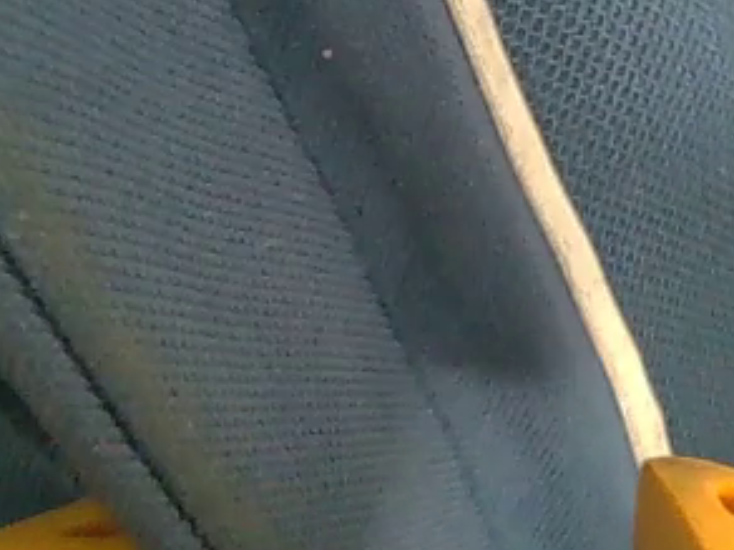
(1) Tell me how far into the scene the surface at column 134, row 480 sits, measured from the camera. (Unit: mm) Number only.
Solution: 79
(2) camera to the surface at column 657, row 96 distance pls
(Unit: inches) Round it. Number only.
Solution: 5
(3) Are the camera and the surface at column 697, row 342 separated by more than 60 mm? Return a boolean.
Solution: True
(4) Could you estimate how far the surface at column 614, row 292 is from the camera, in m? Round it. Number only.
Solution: 0.13
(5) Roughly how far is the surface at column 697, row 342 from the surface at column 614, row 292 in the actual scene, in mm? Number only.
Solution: 22
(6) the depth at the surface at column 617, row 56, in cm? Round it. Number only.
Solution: 11
